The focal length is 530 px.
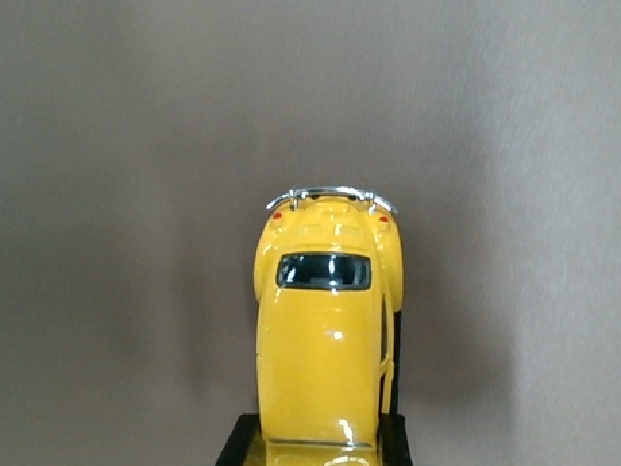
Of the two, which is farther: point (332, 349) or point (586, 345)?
point (586, 345)

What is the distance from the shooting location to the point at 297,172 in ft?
0.568

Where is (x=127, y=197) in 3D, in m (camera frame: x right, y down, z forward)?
(-0.063, -0.012, 0.186)

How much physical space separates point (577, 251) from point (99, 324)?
16.5 cm

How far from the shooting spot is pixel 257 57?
0.566 ft

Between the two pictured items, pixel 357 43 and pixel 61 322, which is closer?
pixel 357 43

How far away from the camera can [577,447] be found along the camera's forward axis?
16.2cm

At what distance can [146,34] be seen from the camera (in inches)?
7.07

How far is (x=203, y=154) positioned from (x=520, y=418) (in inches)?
5.39

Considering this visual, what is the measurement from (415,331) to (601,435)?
69mm

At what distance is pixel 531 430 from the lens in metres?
0.165

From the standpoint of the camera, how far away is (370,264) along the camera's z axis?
137 mm

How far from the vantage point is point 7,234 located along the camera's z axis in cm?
19.7

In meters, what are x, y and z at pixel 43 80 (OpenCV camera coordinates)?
(-0.092, -0.053, 0.189)

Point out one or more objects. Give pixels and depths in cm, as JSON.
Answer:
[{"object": "car", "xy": [326, 337], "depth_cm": 13.5}]

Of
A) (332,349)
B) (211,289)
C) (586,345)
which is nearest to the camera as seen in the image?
(332,349)

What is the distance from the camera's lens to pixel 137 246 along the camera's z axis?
187mm

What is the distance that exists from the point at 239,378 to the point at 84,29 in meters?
0.130
